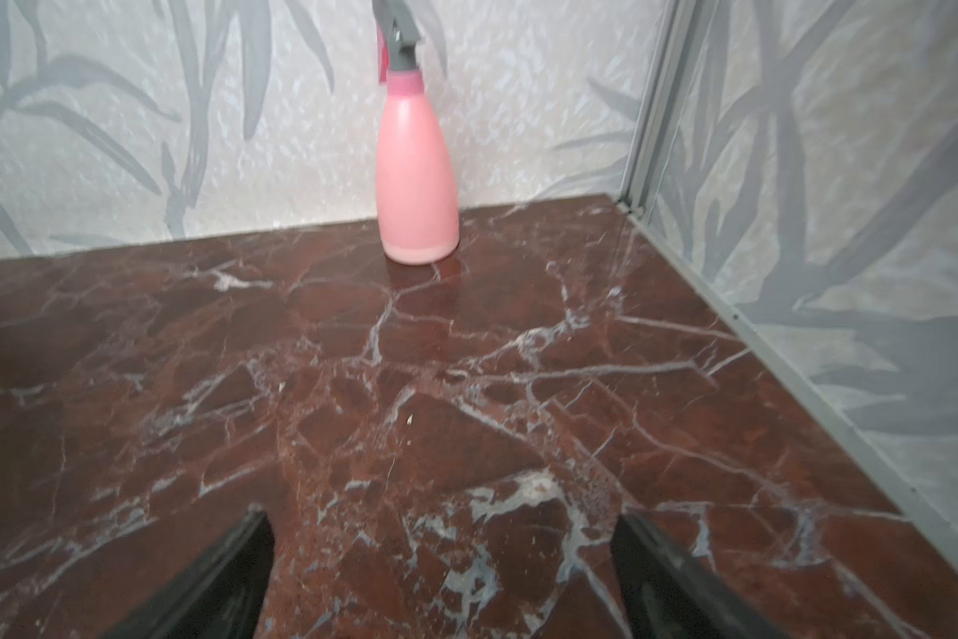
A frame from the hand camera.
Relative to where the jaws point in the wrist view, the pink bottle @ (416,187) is 4.4 cm up.
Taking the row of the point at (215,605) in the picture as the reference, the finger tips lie above it.
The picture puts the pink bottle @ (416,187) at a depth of 32.6 cm.
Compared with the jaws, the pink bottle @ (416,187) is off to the left.
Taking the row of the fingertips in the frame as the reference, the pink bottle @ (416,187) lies above it.
